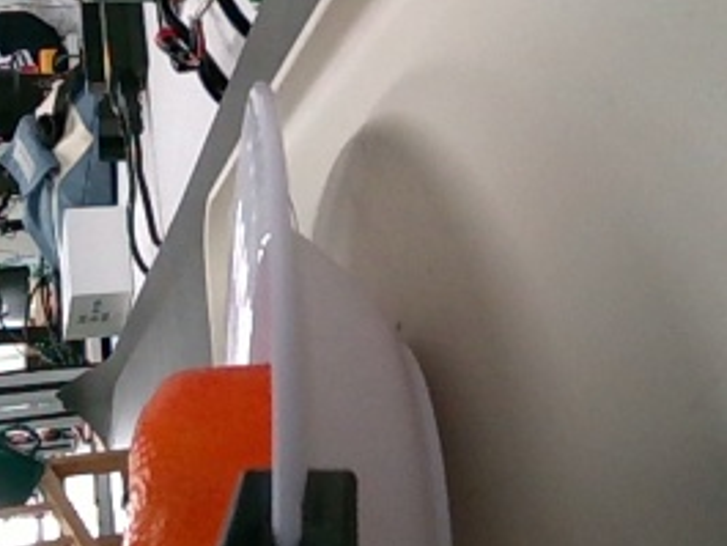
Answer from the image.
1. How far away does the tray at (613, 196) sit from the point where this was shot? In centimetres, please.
15.7 cm
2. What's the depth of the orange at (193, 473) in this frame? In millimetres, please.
216 mm
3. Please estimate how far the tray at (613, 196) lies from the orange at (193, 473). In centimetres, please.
10.6 cm
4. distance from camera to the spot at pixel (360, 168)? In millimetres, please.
270 mm
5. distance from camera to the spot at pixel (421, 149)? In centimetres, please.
23.0 cm
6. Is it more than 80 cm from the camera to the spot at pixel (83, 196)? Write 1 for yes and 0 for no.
1
